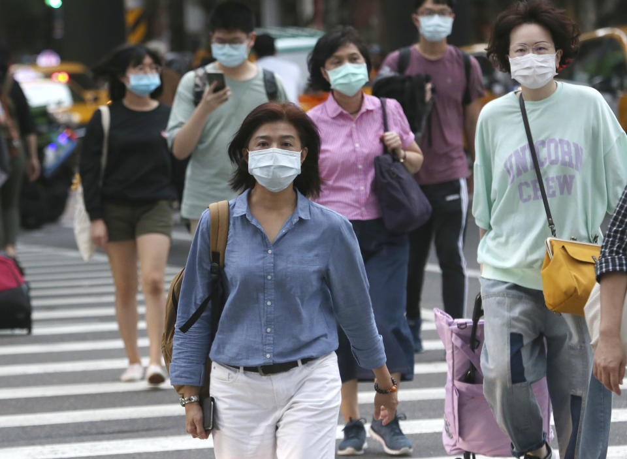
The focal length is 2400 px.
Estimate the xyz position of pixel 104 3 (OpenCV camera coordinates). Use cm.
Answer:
(-476, -514, 5450)

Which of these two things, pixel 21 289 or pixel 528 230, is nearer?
pixel 528 230

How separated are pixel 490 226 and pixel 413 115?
3.93 meters

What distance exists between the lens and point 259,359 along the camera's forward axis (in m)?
7.44

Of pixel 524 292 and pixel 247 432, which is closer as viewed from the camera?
pixel 247 432

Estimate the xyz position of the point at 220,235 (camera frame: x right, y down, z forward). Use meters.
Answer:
(-0.30, 0.02, 7.61)

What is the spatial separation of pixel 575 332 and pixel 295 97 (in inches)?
376

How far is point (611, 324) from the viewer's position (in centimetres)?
686

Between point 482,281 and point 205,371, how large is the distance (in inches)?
73.3

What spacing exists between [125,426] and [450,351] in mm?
3713

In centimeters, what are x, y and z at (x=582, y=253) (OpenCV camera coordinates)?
(93, 8, 823)

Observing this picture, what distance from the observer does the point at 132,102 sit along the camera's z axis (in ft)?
47.5

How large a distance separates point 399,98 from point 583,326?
4.50 metres

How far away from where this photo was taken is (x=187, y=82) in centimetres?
1288

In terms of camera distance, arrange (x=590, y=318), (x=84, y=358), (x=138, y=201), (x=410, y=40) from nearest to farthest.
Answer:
(x=590, y=318), (x=138, y=201), (x=84, y=358), (x=410, y=40)

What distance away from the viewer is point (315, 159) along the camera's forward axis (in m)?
8.23

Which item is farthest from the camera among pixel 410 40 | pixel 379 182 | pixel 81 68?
pixel 81 68

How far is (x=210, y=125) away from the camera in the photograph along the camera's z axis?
12.9m

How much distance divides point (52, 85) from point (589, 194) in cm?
3228

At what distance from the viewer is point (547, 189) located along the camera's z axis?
346 inches

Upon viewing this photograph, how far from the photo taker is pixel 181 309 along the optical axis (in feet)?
25.3

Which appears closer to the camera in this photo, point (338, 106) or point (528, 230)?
point (528, 230)

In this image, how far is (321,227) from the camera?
768 centimetres
